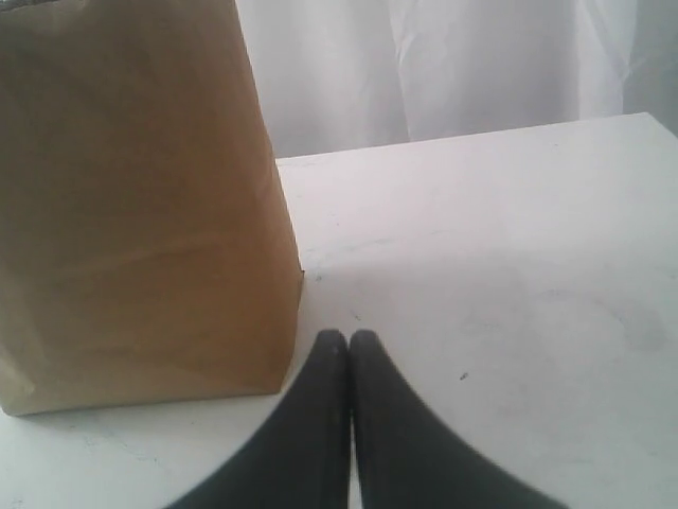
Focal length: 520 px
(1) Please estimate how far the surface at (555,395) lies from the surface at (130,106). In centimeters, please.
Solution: My estimate is 29.4 cm.
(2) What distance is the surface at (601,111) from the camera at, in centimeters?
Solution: The camera is 74.4 cm from the surface at (601,111).
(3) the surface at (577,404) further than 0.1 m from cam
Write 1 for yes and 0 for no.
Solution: 1
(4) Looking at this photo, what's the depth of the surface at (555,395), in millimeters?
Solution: The depth is 326 mm.
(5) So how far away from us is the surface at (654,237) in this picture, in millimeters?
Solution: Looks like 444 mm.
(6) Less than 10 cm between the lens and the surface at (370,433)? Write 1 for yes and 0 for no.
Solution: 1
